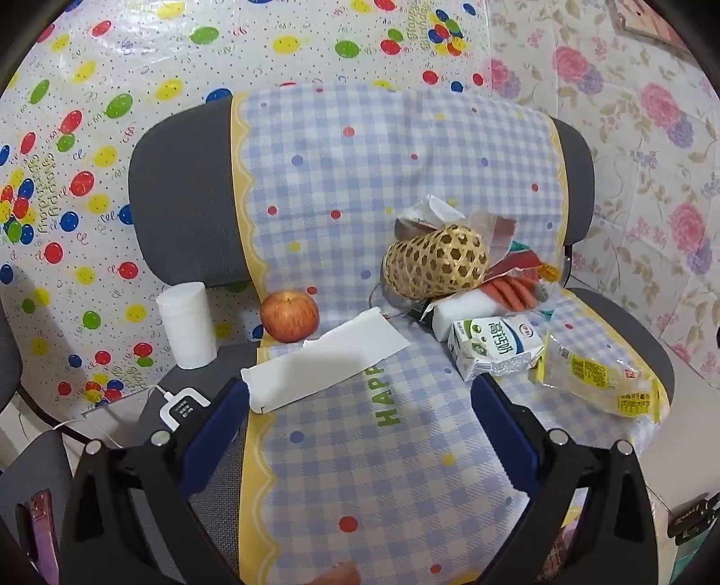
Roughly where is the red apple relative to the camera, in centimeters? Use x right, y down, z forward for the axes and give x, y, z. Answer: [-9.2, 1.3, 35.6]
